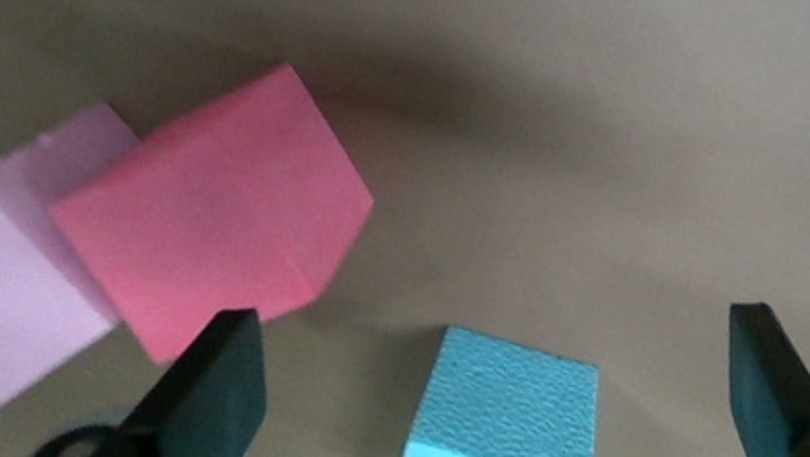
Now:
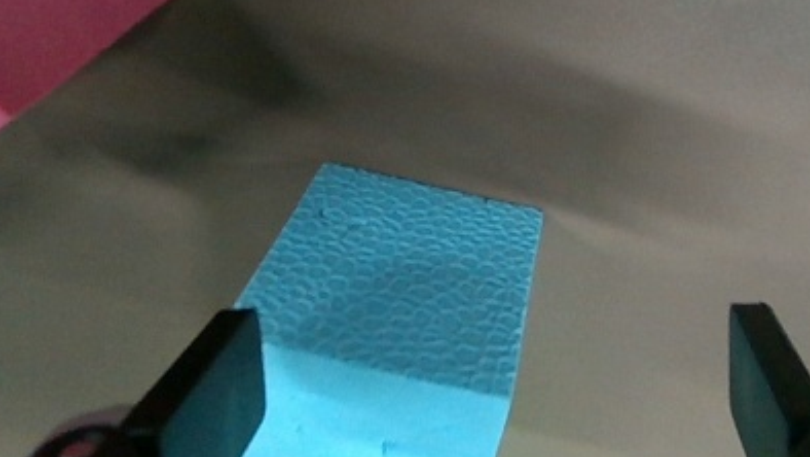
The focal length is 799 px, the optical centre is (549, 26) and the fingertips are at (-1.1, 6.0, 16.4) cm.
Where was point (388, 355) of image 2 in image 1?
out of view
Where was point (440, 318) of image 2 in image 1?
[541, 438]
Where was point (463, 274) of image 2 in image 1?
[551, 410]
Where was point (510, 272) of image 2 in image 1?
[581, 410]
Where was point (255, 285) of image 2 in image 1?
[421, 414]
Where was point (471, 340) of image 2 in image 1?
[562, 454]
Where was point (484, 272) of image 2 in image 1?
[564, 409]
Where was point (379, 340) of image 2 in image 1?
[505, 451]
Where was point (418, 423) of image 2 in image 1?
out of view
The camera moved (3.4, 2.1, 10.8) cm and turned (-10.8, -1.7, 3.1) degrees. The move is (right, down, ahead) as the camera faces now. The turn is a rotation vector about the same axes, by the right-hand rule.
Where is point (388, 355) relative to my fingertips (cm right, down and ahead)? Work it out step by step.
In image 1: out of view, so can't triangulate
Estimated depth ≈ 15.6 cm
Right of the camera = (x - centre x) × depth / focal length = (388 - 549) × 15.6 / 799 = -3.1 cm
Down from the camera = (y - centre y) × depth / focal length = (355 - 26) × 15.6 / 799 = 6.4 cm
From the fingertips = (right, down, depth) - fingertips = (-3.1, 6.4, 15.6) - (-1.1, 6.0, 16.4) = (-2.0, 0.4, -0.8) cm
Is that point where the fingertips would close? maybe
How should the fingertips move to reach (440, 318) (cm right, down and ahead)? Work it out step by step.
In image 1: (541, 438)
Lens distortion: small
With the camera's turn undone = (541, 438) rotated by (10.8, 1.7, -3.1) degrees = (581, 262)
Shift in x = 581 - 440 = 141 px
Pixels from centre = 581 - 549 = 32 px
Depth = (focal length × move right - pixels from centre × move ahead) / shift = (799 × 3.4 - 32 × 10.8) / 141 = (2716.6 - 345.6) / 141 = 2371 / 141 = 16.8 cm
Right of the camera = (x - centre x) × depth / focal length = (440 - 549) × 16.8 / 799 = -2.3 cm
Down from the camera = (y - centre y) × depth / focal length = (318 - 26) × 16.8 / 799 = 6.1 cm
From the fingertips = (right, down, depth) - fingertips = (-2.3, 6.1, 16.8) - (-1.1, 6.0, 16.4) = (-1.2, 0.1, 0.4) cm
Is that point where the fingertips would close? yes
